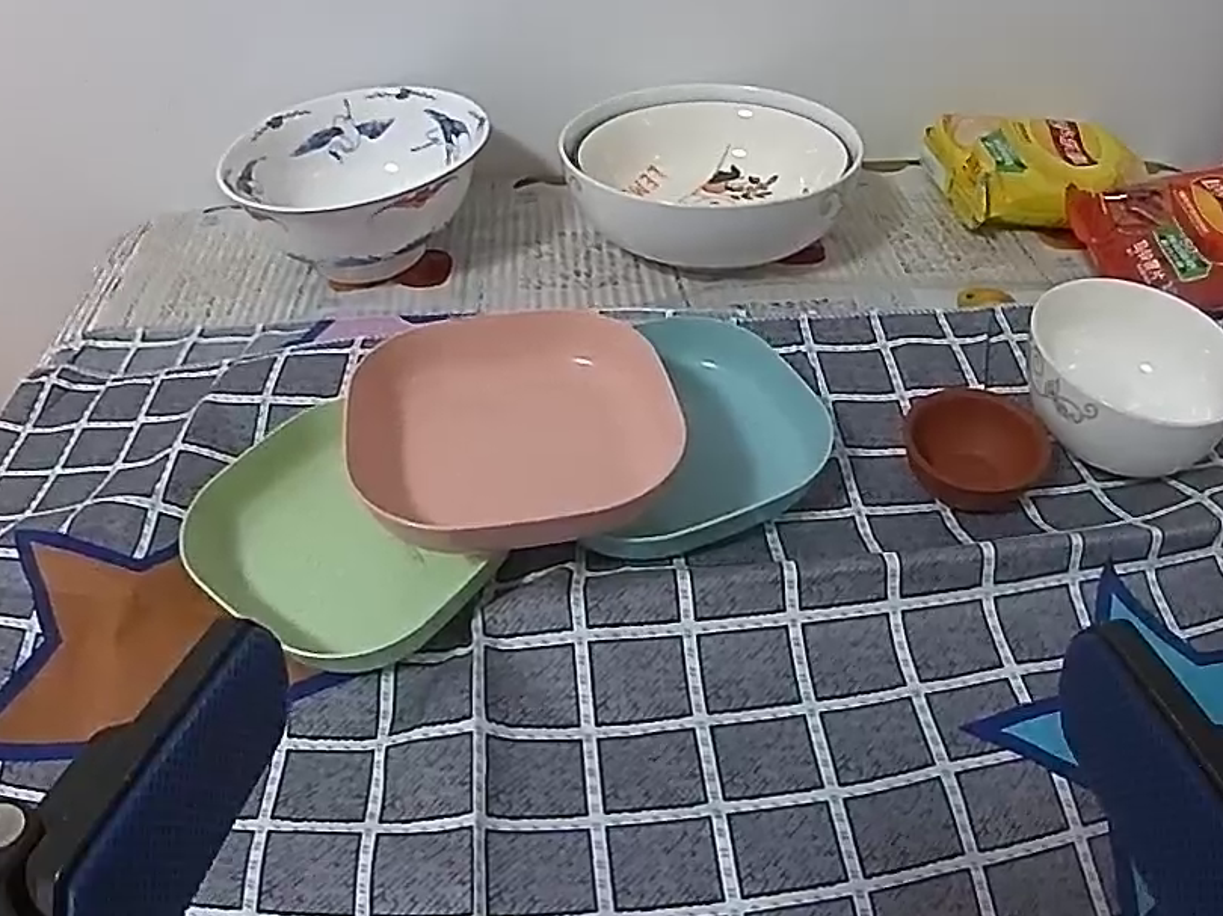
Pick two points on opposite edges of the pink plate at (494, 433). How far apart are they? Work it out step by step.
True size ≈ 14.6 cm
Edges: (347, 453), (678, 405)
Size in the image = √((678 - 347)² + (453 - 405)²) = 334 px
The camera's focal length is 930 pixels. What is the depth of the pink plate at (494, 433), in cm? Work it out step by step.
Depth = focal length · true size / size in the image = 930 · 14.6 / 334 = 40.7 cm
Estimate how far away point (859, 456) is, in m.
0.458
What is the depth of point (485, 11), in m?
0.628
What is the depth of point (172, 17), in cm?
58.6
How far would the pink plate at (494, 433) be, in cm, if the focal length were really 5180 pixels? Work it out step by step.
Depth = focal length · true size / size in the image = 5180 · 14.6 / 334 = 226.4 cm
